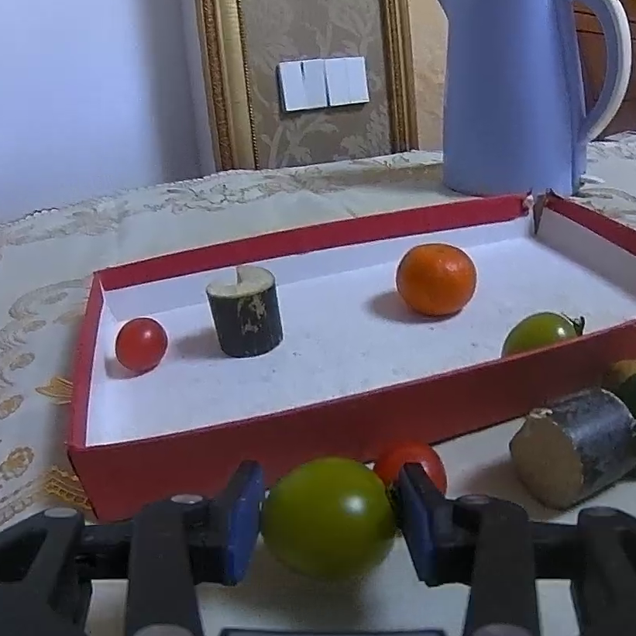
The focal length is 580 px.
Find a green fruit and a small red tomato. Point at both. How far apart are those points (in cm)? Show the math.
Green fruit: pixel (326, 520), depth ~ 13.2 cm
Small red tomato: pixel (141, 345), depth ~ 27.5 cm
Gap in the image plane ~ 10.1 cm
Depth gap = 27.5 - 13.2 = 14.3 cm
Total distance = sqrt(gap in the image plane**2 + depth gap**2) = sqrt(10.1**2 + 14.3**2) = 17.5 cm
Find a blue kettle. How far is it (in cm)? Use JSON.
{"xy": [520, 125], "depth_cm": 50.0}
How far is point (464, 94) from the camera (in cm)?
52.1
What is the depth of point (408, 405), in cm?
20.0
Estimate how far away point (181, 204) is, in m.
0.573
